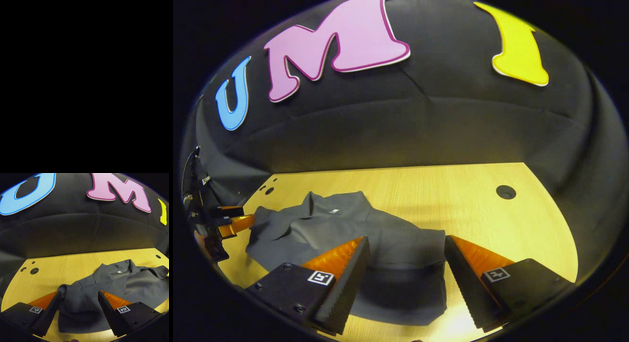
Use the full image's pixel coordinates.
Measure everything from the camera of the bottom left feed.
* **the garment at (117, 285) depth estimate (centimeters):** 22.4
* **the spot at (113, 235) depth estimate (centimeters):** 33.1
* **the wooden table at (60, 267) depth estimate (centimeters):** 34.1
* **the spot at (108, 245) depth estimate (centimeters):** 38.4
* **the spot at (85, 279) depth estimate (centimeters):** 26.4
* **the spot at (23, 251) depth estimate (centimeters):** 33.0
